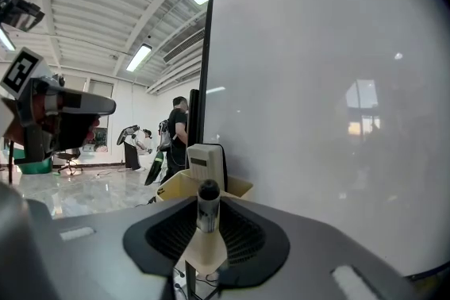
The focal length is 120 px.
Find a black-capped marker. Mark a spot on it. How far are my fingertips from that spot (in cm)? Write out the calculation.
Where the fingertips would meet: at (201, 194), depth ≈ 10.7 cm
Black-capped marker: at (207, 205), depth ≈ 9.2 cm
Forward = object depth − fingertip depth = 9.2 − 10.7 = -1.5 cm
Right of the fingertips ≈ 0.6 cm
Down from the fingertips ≈ 0.3 cm
Total distance = √(forward² + right² + down²) = √((-1.5)² + 0.6² + 0.3²) = 1.6 cm
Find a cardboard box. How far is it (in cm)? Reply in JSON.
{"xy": [179, 187], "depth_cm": 20.7}
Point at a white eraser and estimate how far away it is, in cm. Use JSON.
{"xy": [205, 163], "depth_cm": 16.1}
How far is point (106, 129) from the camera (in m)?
3.324
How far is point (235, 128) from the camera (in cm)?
20.2
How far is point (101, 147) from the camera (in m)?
3.227
